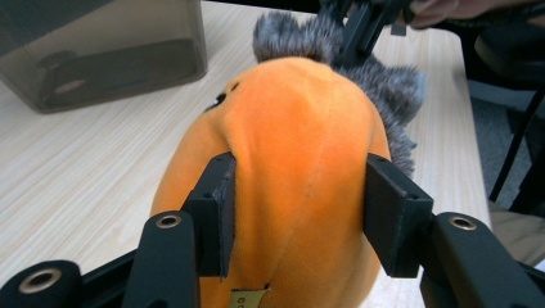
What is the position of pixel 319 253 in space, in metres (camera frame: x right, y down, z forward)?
(0.014, 0.029, 0.083)

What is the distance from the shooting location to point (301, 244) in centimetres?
8.1

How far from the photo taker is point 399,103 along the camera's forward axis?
0.464 ft

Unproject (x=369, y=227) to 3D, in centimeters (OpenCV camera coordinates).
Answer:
(2.9, 2.2, 8.4)

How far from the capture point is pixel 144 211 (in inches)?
8.54

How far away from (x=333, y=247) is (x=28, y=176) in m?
0.281

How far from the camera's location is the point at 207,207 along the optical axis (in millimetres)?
66

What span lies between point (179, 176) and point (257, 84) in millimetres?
44

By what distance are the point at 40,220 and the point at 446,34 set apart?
1.706 feet

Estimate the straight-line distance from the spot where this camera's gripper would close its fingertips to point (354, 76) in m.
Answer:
0.068

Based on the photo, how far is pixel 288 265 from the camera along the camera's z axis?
3.23 inches

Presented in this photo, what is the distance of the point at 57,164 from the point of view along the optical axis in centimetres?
25.0

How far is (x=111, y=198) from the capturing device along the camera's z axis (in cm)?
22.5

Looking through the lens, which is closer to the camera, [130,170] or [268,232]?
[268,232]

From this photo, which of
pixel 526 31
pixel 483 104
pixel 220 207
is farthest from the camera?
pixel 483 104

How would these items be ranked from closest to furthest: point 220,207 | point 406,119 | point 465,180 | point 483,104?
1. point 220,207
2. point 406,119
3. point 465,180
4. point 483,104

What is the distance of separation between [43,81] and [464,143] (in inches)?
16.08

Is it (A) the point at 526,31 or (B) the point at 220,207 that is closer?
(B) the point at 220,207

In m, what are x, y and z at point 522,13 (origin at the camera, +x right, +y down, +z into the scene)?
(0.201, -0.114, 0.224)

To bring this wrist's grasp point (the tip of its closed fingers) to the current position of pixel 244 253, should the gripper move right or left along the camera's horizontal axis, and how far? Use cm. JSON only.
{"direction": "left", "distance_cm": 1.8}

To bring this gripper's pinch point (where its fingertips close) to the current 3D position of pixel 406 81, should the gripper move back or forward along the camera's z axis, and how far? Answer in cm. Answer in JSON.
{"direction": "forward", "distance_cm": 2.7}

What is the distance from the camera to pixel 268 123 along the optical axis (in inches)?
3.46

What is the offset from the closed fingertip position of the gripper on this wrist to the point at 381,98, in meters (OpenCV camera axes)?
(0.047, -0.037, 0.031)

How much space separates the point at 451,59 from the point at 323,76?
34.6 cm

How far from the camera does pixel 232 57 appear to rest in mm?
369

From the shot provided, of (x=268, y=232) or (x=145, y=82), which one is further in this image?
(x=145, y=82)

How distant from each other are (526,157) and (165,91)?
54.66 inches
